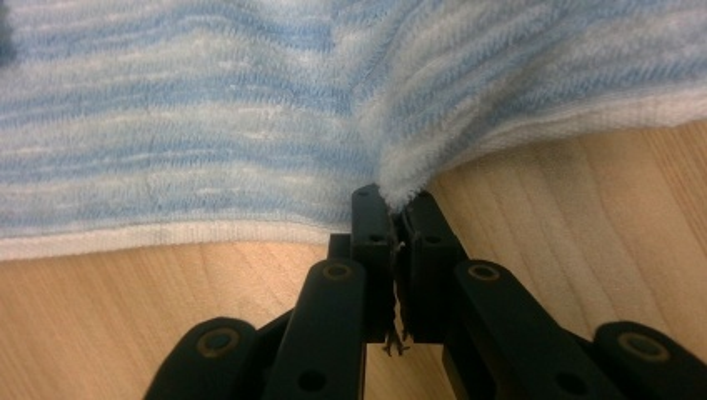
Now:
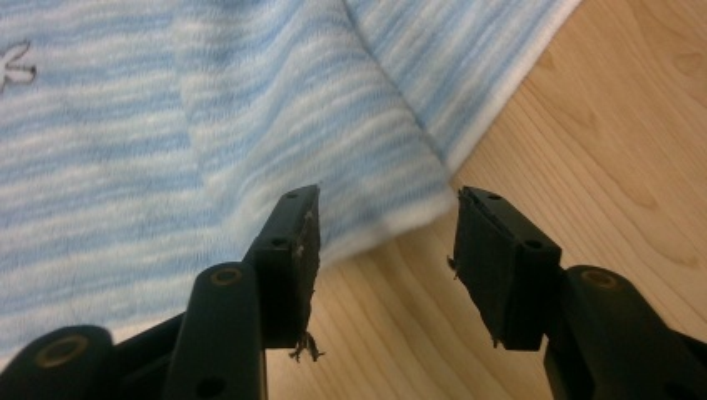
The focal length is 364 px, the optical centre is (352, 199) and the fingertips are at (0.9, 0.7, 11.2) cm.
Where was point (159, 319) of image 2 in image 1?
[262, 221]
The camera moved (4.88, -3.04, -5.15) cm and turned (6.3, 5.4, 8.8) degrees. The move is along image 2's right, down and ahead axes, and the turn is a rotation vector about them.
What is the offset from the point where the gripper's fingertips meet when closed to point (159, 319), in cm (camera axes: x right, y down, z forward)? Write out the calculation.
Same point in image 1: (262, 221)
Lens distortion: small
Corrected for the turn = (262, 221) rotated by (-6.3, -5.4, -8.8) degrees = (231, 280)
Parallax in x = 231 − 159 = 72 px
Pixels from centre = 231 − 352 = -121 px
Depth = (focal length × move right − pixels from centre × move ahead) / parallax = (364 × 4.88 − (-121) × (-5.15)) / 72 = (1776.32 − 623.15) / 72 = 1153.17 / 72 = 16.0 cm
Right of the camera ≈ -8.6 cm
Down from the camera ≈ 5.3 cm
From the fingertips = (right, down, depth) − fingertips = (-8.6, 5.3, 16.0) − (0.9, 0.7, 11.2) = (-9.5, 4.6, 4.8) cm
Between the fingers? no
